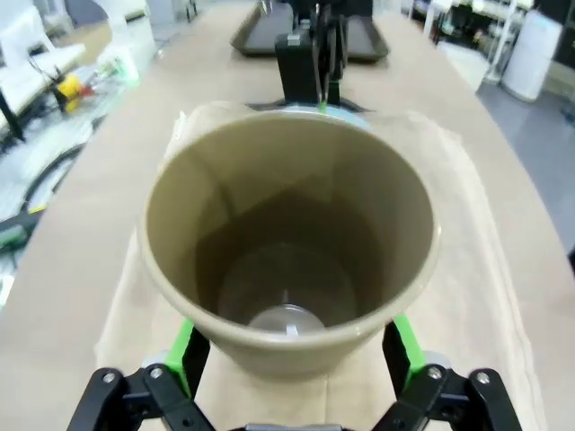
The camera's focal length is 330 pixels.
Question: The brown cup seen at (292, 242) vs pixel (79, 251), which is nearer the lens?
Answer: brown cup seen at (292, 242)

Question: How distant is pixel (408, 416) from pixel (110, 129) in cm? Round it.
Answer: 46

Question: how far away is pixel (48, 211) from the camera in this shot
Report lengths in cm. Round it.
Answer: 30

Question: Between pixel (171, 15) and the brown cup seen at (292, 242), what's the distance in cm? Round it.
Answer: 424

